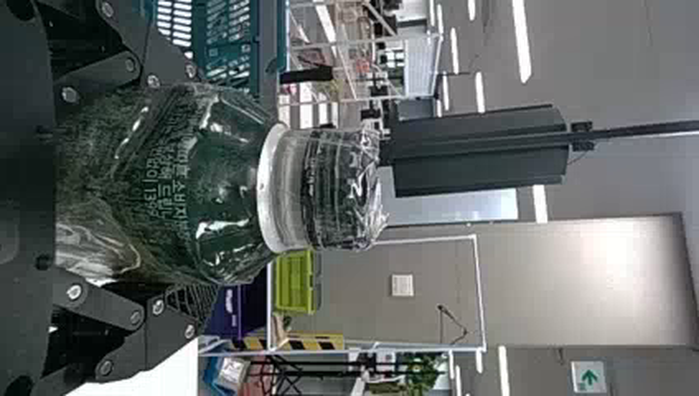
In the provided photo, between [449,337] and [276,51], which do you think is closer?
[276,51]

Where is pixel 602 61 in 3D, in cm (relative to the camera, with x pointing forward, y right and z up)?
(279.9, 195.5, 106.2)

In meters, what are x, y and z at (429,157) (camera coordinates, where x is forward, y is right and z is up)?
(1.468, 0.305, 0.159)

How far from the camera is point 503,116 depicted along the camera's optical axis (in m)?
1.519

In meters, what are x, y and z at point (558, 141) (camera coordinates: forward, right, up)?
(1.374, 0.785, 0.214)

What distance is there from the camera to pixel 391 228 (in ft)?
7.277

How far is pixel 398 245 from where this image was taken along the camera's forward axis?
7.140 feet

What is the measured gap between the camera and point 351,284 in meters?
2.191

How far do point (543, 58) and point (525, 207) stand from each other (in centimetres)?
167.4

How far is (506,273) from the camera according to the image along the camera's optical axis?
2.047 meters

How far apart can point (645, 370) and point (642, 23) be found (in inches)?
91.41

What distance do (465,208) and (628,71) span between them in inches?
63.33

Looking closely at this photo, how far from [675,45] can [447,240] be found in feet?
5.914

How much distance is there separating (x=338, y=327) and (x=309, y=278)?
47.8 centimetres

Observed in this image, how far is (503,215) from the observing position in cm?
215.3

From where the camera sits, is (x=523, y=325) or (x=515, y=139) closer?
(x=515, y=139)

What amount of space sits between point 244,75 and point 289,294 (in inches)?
60.40

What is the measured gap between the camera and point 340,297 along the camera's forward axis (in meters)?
2.195

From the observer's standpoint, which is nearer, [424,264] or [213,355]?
[213,355]

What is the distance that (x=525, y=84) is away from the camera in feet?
13.902

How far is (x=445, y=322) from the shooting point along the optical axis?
2070 millimetres

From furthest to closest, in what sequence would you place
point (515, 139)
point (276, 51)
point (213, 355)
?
point (213, 355) → point (515, 139) → point (276, 51)

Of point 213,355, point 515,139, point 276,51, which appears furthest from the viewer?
point 213,355
